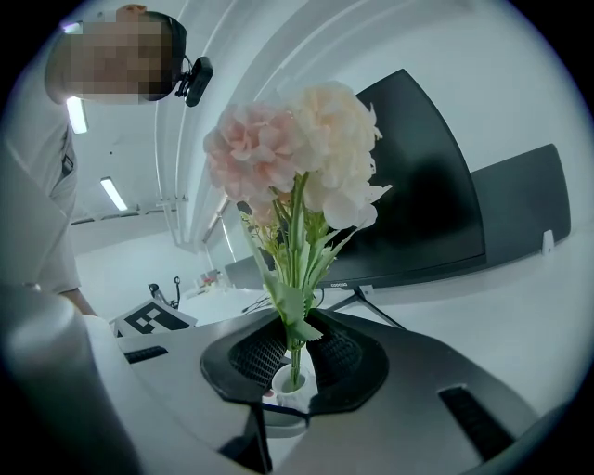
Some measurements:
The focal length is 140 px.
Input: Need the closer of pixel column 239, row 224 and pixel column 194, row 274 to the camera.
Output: Pixel column 239, row 224.
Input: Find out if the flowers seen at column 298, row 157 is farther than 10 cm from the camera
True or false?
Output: False.
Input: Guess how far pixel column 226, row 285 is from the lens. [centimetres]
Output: 124.7 cm.
